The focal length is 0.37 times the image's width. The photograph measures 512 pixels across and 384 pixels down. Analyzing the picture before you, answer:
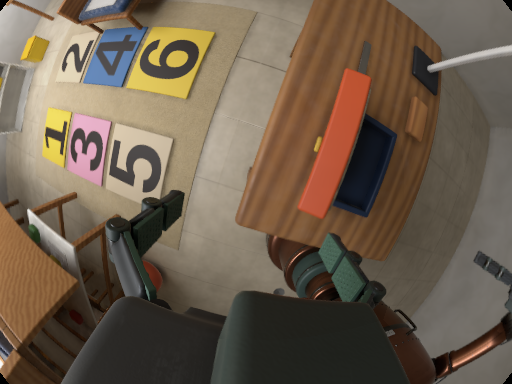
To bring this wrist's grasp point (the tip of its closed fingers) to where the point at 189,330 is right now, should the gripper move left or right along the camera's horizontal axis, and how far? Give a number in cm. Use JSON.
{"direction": "left", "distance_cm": 1.6}

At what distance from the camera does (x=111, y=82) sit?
101.8cm

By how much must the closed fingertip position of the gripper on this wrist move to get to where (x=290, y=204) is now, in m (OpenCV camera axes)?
(0.093, 0.003, 0.333)

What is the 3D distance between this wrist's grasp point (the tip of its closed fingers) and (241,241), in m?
1.296

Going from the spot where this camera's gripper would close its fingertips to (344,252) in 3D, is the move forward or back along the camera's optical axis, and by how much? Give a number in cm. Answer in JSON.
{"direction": "back", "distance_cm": 2.9}

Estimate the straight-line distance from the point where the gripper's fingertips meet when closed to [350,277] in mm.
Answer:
93

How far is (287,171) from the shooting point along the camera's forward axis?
1.573 ft

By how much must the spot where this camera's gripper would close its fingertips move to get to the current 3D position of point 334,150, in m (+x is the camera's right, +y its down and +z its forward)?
(0.122, -0.095, 0.101)

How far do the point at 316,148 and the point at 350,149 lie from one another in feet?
0.552

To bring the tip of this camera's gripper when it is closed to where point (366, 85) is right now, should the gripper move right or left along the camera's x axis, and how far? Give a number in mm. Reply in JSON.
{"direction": "right", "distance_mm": 181}

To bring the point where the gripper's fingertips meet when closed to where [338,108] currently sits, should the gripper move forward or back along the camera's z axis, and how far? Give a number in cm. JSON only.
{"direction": "forward", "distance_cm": 8.9}

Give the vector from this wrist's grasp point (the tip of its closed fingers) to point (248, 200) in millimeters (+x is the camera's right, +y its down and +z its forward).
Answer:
(-19, -8, 326)

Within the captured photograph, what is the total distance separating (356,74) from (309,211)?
0.246 metres

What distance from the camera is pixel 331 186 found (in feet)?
0.915

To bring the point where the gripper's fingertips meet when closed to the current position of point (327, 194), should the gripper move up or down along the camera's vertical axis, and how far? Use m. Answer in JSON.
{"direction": "up", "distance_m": 0.027}

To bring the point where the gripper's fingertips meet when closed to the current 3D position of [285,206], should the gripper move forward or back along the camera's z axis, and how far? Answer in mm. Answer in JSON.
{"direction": "forward", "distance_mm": 334}

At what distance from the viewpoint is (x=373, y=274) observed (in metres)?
1.576

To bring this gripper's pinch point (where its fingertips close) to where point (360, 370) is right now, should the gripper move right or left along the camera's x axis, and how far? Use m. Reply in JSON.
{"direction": "right", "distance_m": 0.016}

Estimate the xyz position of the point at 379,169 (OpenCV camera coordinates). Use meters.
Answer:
(0.346, -0.063, 0.448)
